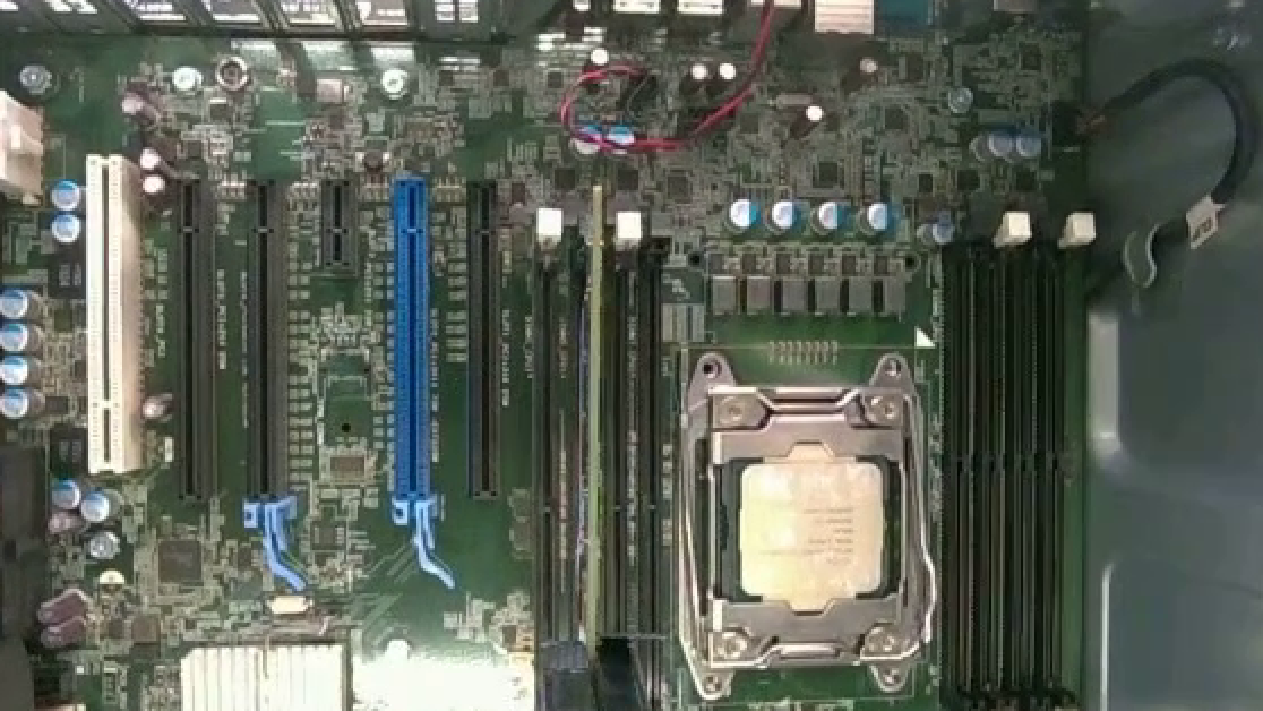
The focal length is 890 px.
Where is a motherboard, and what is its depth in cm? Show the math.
Position in the image: (424, 395)
Edges: (44, 448), (1078, 425)
Span in the image = sqrt((1078 - 44)**2 + (448 - 425)**2) = 1034 px
Actual span ~ 30.9 cm
Depth = focal length * actual span / span in the image = 890 * 30.9 / 1034 = 26.6 cm
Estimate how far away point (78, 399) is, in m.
0.252
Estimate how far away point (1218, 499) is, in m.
0.233
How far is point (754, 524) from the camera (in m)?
0.262
